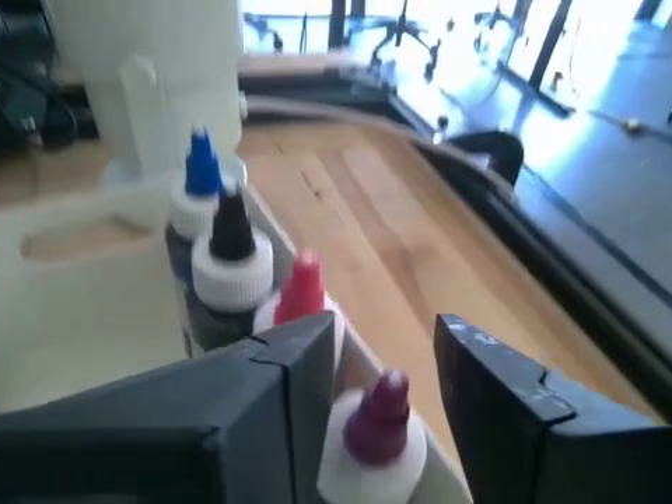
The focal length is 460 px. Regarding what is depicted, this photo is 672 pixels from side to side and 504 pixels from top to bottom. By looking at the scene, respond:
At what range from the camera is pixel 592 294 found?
0.285m

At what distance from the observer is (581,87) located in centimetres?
298.6

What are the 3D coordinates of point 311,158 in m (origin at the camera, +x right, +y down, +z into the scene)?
(-0.021, -0.082, 0.401)

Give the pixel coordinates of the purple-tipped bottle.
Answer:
(377, 413)

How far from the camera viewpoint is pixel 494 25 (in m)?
3.270

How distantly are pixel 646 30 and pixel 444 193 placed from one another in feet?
15.970

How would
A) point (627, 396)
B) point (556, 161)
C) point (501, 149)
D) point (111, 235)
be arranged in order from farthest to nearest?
point (556, 161) → point (501, 149) → point (627, 396) → point (111, 235)

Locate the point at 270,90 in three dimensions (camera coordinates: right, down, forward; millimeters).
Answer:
(-67, -167, 470)

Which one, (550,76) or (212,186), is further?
(550,76)

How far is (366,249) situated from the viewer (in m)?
0.319

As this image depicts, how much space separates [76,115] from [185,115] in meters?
0.174

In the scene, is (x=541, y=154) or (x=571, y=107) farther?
(x=571, y=107)

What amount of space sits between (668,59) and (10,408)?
4.585 m

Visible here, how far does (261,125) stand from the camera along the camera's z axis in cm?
43.6

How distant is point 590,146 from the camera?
2.450 meters

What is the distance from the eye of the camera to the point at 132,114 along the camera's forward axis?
255mm

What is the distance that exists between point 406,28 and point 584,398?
3430mm

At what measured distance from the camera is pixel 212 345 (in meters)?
0.170
